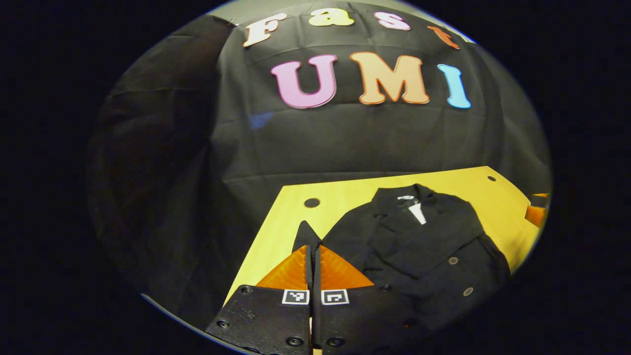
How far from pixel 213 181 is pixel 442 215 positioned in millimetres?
931

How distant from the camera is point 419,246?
8.66 inches

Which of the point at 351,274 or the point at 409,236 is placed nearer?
the point at 351,274

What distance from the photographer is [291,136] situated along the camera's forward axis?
65.4cm

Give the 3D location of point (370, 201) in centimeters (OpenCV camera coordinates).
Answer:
(16.1, 7.5, 42.9)

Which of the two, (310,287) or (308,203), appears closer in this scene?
(310,287)

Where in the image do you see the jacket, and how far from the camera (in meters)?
(418, 251), 0.210 meters

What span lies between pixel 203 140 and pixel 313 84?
584mm

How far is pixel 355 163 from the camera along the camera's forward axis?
0.683 meters

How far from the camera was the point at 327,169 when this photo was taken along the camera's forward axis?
0.711m

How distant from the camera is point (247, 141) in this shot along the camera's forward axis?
687 millimetres

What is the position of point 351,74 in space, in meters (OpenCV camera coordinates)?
(0.148, -0.488, 0.489)

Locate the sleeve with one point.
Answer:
[306, 235]

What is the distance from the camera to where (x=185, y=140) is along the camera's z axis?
1.465 ft

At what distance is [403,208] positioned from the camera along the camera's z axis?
1.152 ft

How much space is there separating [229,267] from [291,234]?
638 millimetres

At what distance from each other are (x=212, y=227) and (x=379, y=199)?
0.737 meters

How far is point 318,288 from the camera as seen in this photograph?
0.235ft

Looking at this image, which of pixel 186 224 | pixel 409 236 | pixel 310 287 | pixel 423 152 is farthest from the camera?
pixel 423 152
